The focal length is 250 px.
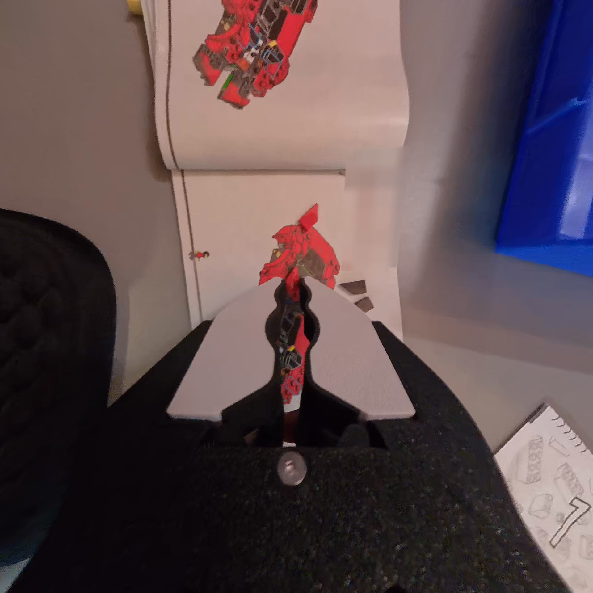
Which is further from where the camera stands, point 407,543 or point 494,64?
point 494,64

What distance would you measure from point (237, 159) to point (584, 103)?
15.7 centimetres

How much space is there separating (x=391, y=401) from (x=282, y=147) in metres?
0.128

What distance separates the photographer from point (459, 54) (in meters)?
0.151

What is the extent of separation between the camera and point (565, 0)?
0.409 ft

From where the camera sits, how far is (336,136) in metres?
0.131

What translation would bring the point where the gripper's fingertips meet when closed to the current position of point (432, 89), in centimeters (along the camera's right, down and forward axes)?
(8.4, -11.6, 0.7)

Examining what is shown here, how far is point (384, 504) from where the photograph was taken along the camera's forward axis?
0.147 ft

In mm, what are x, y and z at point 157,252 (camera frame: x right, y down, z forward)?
(-79, -25, 142)

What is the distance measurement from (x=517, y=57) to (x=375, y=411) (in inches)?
9.11

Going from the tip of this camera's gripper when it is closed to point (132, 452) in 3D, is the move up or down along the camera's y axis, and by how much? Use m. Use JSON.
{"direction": "down", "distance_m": 0.045}

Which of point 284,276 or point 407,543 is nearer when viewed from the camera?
point 407,543

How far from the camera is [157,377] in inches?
2.86

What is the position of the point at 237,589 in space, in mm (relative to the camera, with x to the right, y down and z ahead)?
(-9, 43, 37)

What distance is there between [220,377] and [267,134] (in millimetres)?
119

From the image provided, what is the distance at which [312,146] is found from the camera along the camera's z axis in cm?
13.2

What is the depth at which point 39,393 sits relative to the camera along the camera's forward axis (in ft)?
0.402

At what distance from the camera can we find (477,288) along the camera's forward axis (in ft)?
0.524

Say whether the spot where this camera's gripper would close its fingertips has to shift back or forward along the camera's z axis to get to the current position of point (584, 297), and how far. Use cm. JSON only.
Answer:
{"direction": "forward", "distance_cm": 2.2}

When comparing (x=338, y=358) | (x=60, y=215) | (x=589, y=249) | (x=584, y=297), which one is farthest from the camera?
(x=584, y=297)

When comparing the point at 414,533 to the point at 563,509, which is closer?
the point at 414,533

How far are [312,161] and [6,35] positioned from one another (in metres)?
0.172

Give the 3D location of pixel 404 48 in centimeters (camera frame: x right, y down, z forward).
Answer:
(6.4, -14.8, 14.8)

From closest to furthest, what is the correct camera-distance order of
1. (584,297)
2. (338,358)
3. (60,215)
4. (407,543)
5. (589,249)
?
(407,543)
(338,358)
(589,249)
(60,215)
(584,297)

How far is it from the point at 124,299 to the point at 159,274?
0.024 m

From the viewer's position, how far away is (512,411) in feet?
0.543

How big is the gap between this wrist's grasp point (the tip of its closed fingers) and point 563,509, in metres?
0.237
